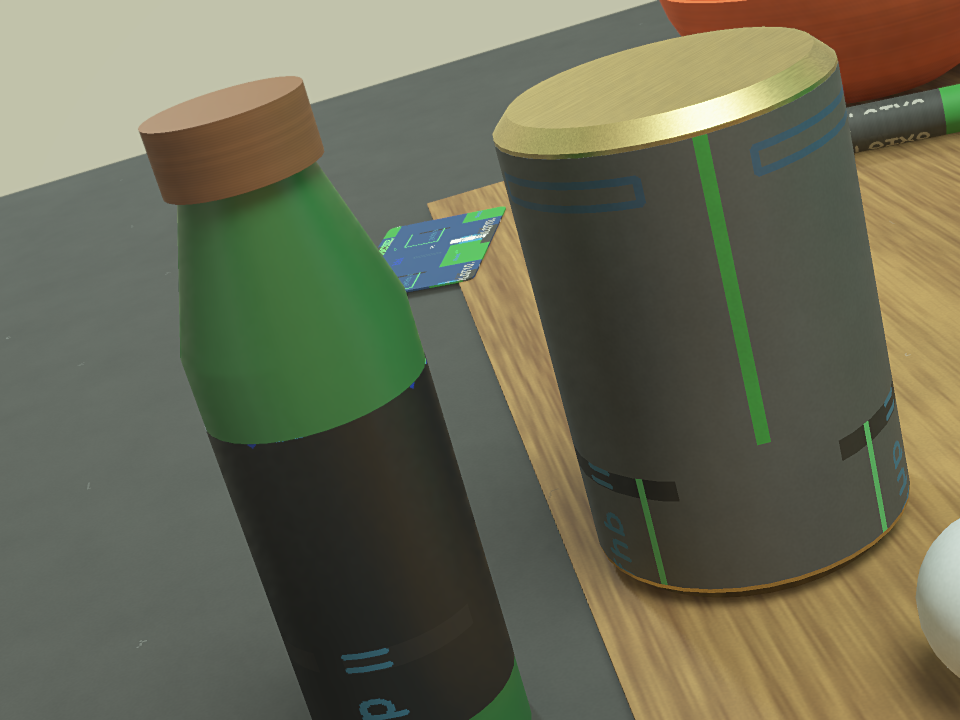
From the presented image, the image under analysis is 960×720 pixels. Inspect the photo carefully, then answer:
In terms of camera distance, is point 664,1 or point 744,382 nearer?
point 744,382

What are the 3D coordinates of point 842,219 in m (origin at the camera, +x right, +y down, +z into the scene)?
(0.074, -0.029, 0.303)

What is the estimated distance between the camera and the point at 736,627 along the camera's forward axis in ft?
1.04

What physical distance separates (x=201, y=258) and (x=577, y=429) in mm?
107

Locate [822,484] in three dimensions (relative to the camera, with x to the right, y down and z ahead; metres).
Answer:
(0.072, 0.026, 0.314)

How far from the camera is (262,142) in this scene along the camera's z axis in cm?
25.1

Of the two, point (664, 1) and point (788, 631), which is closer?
point (788, 631)

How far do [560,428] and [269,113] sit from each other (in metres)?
0.20

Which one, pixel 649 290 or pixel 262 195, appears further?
pixel 649 290

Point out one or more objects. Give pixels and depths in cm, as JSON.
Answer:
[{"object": "card", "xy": [440, 248], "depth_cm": 61.3}, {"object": "bottle", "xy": [326, 420], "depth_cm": 26.1}]

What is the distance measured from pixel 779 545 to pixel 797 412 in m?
0.03

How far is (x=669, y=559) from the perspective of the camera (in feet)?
1.07

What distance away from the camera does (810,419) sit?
12.12 inches

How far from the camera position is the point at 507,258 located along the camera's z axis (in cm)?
58.2

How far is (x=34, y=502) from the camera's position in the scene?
0.48 metres

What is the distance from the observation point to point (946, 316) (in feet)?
1.41

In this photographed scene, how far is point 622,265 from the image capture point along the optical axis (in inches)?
11.68

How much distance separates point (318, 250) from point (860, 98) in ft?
1.46
